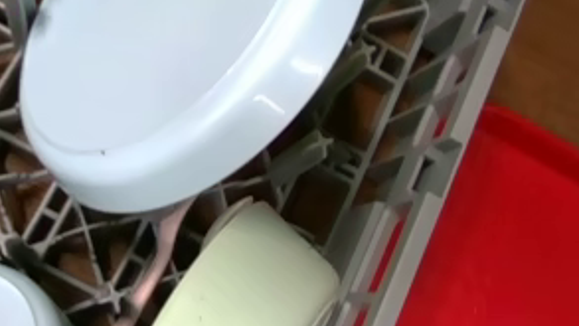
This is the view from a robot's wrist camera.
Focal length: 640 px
How far does the camera sit from the spot at pixel (123, 149)? (Unit: centimetres) Roughly is fine. Answer in JSON.

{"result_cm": 23}

What's nearer the camera in this picture, the spot at pixel (99, 267) or the pale blue round plate near (196, 14)? Answer in JSON.

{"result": "pale blue round plate near (196, 14)"}

When you look at this photo, can you tell me which of the two, the spot at pixel (48, 228) or the spot at pixel (317, 115), is positioned farther away from the camera that took it? Answer in JSON.

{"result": "spot at pixel (317, 115)"}

i need the depth for the spot at pixel (382, 18)
(Unit: centimetres) Roughly is fine. Answer in JSON.

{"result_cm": 41}

Give me the depth of the spot at pixel (556, 232). (Unit: centimetres) Roughly is fine. Answer in JSON.

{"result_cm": 43}

Estimate the real-world distance between the spot at pixel (48, 228) and the pale blue round plate near (196, 14). (Unit: centimetres) Roughly is fine. Answer in JSON.

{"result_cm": 16}

Camera-to-spot at pixel (200, 20) range? (Unit: centimetres) Roughly is fine. Answer in JSON.

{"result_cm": 23}

Between the spot at pixel (382, 18) and the spot at pixel (317, 115), how far is it? (Unit: centimetres) Roughly is fine. Answer in JSON.

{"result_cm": 8}

